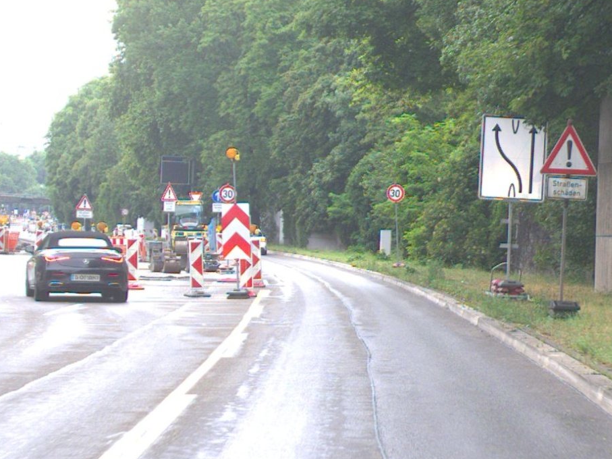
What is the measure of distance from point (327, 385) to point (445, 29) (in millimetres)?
38534

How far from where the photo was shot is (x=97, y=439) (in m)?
16.1

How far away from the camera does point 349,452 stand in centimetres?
1519

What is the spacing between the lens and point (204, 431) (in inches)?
660

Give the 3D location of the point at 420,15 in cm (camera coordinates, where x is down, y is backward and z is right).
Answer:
(-623, -6770, 337)

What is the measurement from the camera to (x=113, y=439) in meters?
16.0

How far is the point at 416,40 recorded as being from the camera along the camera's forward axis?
68614 millimetres

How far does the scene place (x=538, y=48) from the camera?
139 feet

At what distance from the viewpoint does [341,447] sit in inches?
614

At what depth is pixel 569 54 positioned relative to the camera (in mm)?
42639

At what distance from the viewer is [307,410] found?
18747 millimetres

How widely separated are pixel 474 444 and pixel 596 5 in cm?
3218

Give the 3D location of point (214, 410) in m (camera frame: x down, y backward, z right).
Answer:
(1.45, -18.74, -0.74)

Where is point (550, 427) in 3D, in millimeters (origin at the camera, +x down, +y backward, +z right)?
(1454, -17024, 1809)
